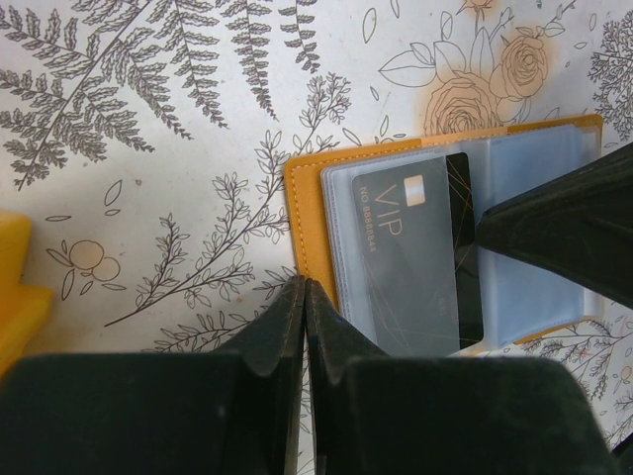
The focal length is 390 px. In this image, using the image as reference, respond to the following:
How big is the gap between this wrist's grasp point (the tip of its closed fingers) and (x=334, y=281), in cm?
1.2

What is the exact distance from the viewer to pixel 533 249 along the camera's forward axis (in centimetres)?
14.2

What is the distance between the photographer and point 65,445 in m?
0.029

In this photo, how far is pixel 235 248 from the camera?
0.142 m

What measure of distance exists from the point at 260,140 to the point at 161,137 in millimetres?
33

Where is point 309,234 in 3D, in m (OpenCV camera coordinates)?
(0.000, -0.003, 0.147)

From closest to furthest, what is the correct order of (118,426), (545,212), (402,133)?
(118,426)
(545,212)
(402,133)

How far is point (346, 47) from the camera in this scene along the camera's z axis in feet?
0.467

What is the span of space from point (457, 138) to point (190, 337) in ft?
0.443

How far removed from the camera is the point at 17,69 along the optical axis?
0.365 feet

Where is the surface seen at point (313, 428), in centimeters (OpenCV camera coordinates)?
(0.1, 2.8, 5.7)

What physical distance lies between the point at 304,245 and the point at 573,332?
16.8 cm

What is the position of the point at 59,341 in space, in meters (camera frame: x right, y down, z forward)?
(-0.083, 0.034, 0.127)

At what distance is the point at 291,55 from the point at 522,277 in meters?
0.134

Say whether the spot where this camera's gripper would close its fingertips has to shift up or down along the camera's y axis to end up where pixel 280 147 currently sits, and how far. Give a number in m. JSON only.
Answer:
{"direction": "up", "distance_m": 0.052}

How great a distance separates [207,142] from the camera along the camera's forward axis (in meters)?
0.132

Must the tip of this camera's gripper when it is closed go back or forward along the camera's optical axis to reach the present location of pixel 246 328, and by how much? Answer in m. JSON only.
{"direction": "back", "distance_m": 0.055}

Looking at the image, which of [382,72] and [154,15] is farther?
[382,72]

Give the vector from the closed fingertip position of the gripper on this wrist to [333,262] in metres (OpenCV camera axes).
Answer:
(0.011, -0.010, 0.000)

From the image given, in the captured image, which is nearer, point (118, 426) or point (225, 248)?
point (118, 426)

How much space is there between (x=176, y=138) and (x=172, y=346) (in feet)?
0.242

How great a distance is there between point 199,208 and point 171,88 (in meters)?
0.040

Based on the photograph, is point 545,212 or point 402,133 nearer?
point 545,212

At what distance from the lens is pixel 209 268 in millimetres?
140

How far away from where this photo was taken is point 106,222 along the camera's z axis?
126 mm

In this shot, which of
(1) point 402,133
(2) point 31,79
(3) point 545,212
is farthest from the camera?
(1) point 402,133

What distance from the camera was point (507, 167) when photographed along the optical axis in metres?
0.160
